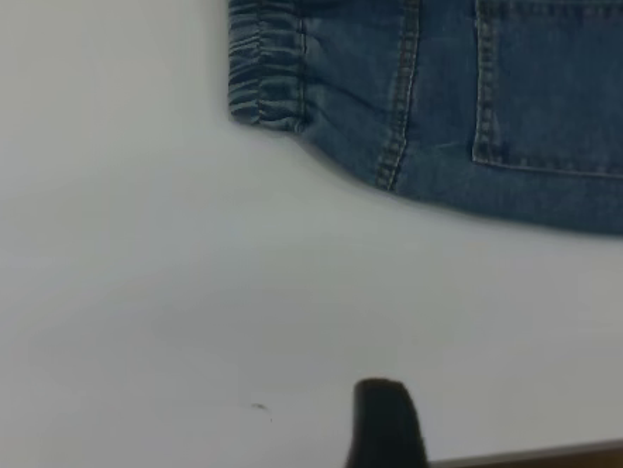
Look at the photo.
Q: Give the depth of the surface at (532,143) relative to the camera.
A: Looks like 17.1 inches.
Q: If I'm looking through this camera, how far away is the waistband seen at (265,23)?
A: I'd estimate 17.8 inches.
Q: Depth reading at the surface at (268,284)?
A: Close to 16.4 inches.
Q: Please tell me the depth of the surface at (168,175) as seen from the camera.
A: Close to 17.1 inches.
